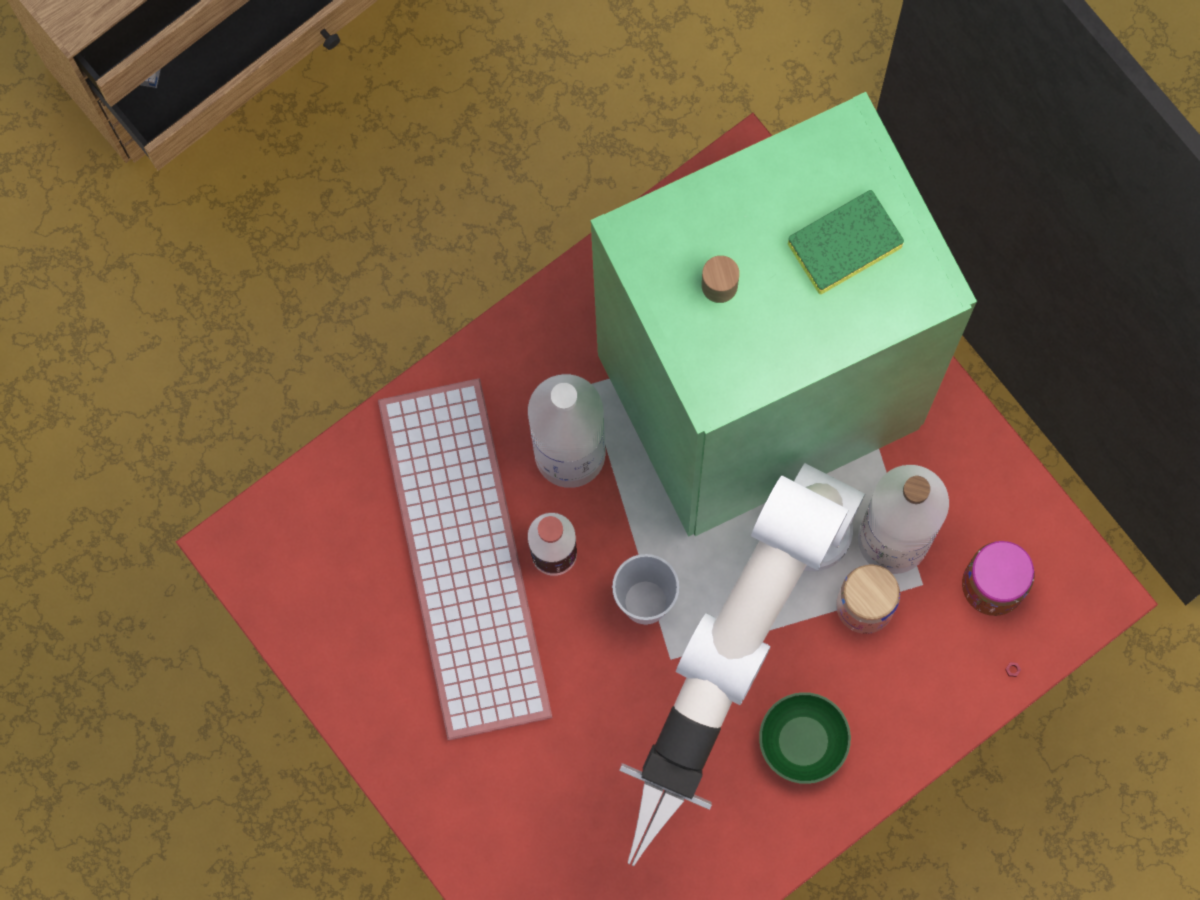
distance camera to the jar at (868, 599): 3.49 m
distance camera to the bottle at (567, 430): 3.38 m
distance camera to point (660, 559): 3.50 m
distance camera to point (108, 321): 4.66 m
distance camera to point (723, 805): 3.55 m
